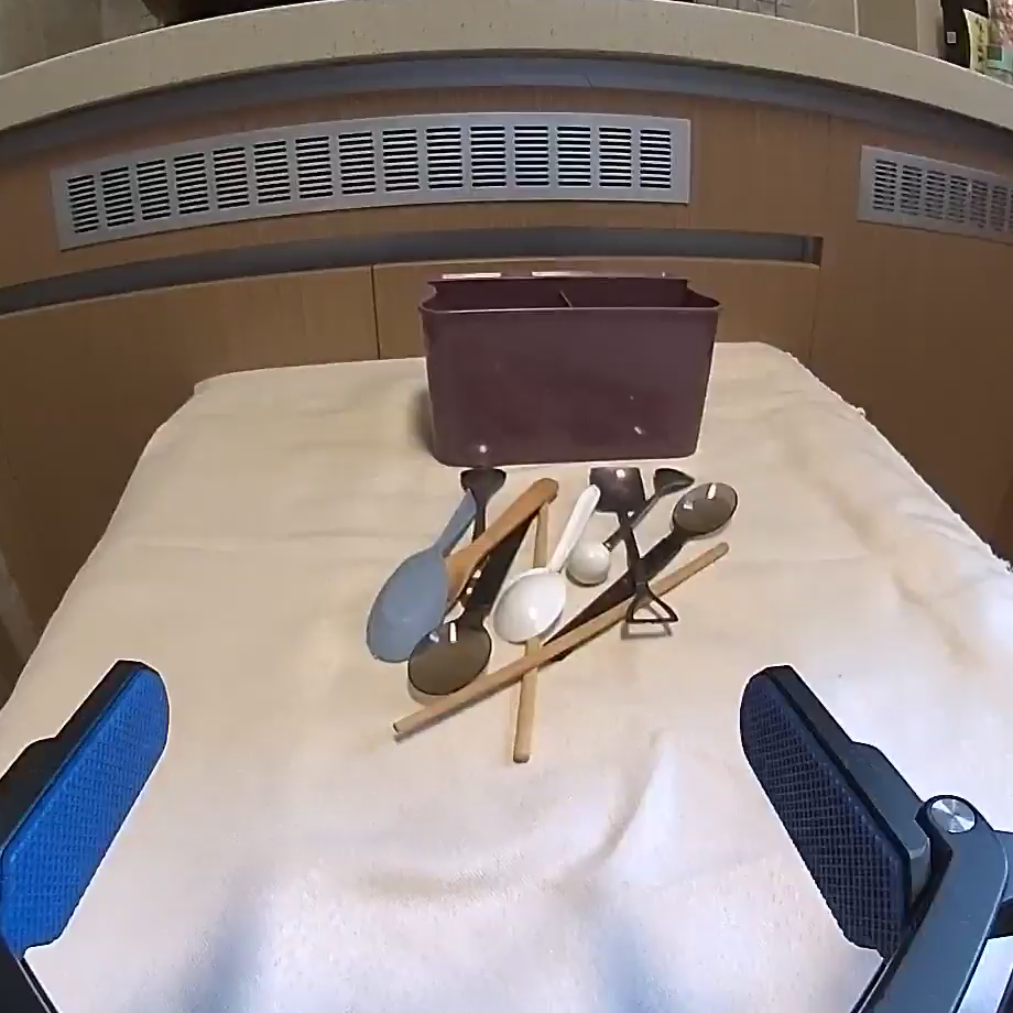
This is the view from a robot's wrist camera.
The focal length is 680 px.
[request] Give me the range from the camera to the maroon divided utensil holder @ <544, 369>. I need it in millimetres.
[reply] about 404 mm
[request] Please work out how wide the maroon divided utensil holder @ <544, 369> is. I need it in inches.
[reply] about 7.1 in
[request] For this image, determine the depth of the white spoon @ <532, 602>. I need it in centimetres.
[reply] about 30.4 cm
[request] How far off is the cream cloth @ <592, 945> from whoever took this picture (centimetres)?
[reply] about 17.0 cm
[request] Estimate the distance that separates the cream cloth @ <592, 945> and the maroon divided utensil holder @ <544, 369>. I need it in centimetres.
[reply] about 31.3 cm
